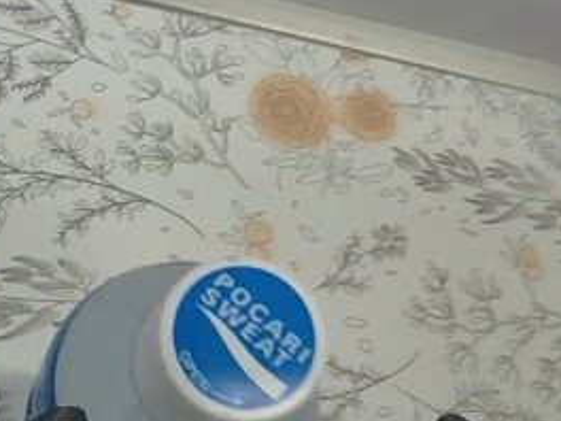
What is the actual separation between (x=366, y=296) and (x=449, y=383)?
55mm

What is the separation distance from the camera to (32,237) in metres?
0.343

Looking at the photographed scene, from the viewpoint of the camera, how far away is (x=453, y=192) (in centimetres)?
41.5

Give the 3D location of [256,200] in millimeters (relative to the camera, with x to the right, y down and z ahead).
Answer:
(-11, -4, 380)

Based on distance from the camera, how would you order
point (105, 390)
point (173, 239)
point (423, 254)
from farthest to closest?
point (423, 254) > point (173, 239) > point (105, 390)

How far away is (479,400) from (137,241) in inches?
6.69

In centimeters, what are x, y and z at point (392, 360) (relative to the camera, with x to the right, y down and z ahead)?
(5.0, 6.7, 37.0)

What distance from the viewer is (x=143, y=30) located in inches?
15.62

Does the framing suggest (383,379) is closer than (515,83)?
Yes

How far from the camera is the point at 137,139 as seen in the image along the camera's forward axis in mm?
375

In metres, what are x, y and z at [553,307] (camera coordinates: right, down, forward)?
(0.133, 0.048, 0.407)

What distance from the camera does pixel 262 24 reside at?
42.3 centimetres

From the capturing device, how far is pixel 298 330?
0.453ft

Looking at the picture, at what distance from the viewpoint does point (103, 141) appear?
36.9 centimetres

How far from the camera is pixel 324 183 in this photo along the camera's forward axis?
394 mm

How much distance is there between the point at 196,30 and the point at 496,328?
0.199m

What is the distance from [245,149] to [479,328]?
0.449ft

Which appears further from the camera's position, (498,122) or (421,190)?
(498,122)

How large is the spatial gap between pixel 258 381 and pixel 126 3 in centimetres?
30.1

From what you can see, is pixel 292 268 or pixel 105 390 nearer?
pixel 105 390

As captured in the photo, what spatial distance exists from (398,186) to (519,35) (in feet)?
0.407

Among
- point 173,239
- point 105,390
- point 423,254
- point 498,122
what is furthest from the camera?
point 498,122

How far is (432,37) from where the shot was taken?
1.520 feet
